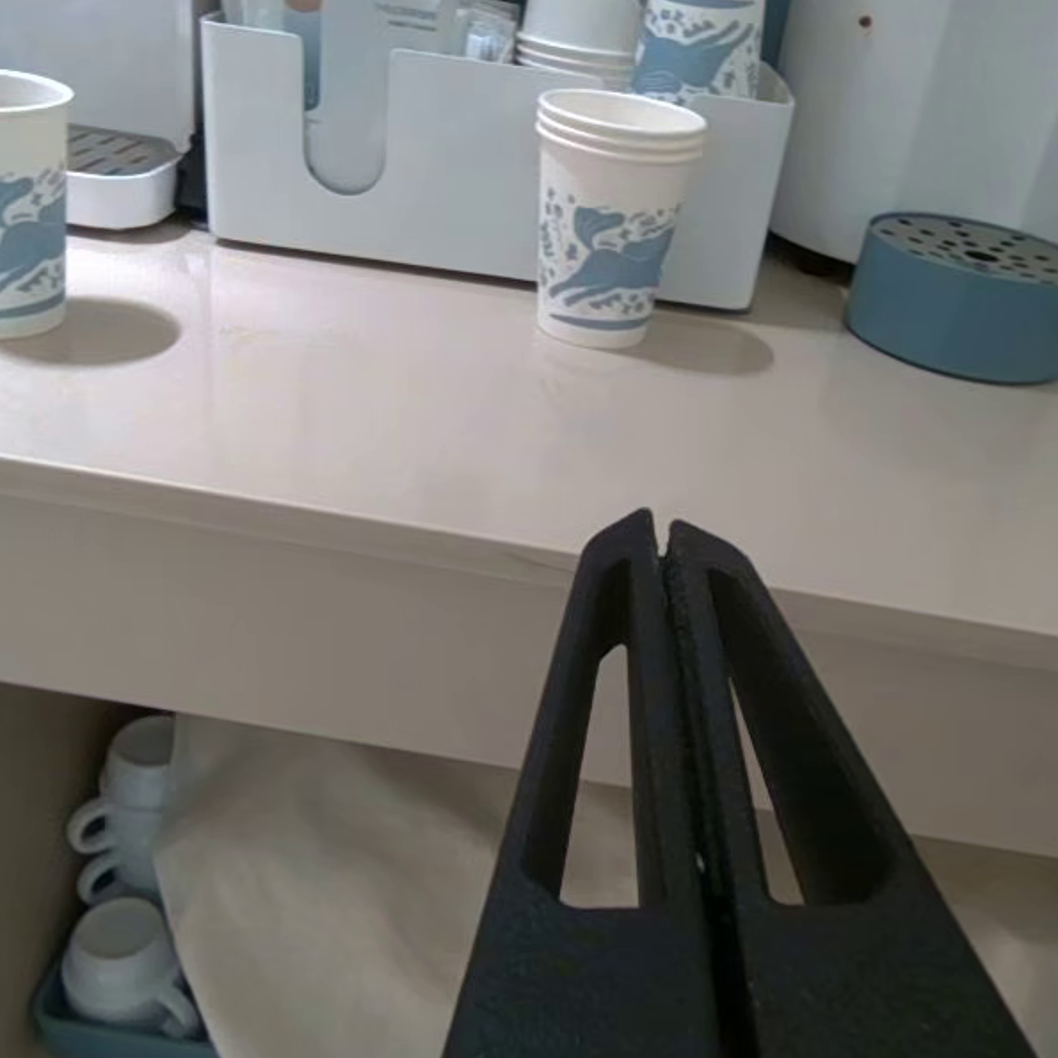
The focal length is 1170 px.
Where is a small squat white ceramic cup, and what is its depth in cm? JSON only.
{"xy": [619, 141], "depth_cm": 48.4}
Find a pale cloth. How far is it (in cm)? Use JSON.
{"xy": [326, 847], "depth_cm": 68.8}
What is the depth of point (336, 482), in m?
0.404
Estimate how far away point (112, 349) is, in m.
0.471
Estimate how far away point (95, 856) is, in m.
0.763
